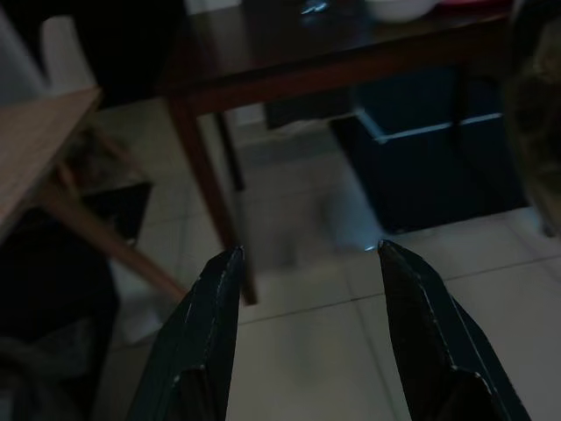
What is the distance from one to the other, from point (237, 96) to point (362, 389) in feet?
2.254

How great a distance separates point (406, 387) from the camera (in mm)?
85

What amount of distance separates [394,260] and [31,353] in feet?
2.856

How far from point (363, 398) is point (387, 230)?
21.25 inches

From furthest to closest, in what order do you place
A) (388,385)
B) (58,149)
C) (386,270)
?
(388,385)
(58,149)
(386,270)

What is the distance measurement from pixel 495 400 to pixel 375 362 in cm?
87.5

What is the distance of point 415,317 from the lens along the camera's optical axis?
8.2 cm

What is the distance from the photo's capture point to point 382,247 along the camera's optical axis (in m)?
0.113

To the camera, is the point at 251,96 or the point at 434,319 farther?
the point at 251,96

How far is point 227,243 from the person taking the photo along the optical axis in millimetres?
861

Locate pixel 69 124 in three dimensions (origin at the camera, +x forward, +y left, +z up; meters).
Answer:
(0.574, 0.343, 0.136)

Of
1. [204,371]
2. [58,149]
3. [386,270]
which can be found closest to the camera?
[204,371]

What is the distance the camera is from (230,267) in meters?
0.092

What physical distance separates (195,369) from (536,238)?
1.243m

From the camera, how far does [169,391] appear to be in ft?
0.205

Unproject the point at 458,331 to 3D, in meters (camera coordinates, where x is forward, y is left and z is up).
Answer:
(0.071, -0.035, -0.024)

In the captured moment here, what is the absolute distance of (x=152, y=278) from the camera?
79.6cm

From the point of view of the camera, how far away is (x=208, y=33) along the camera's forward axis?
880mm

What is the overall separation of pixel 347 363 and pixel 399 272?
853 millimetres

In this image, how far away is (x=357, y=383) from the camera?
2.688 ft

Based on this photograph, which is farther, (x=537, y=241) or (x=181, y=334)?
(x=537, y=241)

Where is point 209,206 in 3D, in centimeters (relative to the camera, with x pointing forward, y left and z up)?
(79.6, 16.1, 0.6)
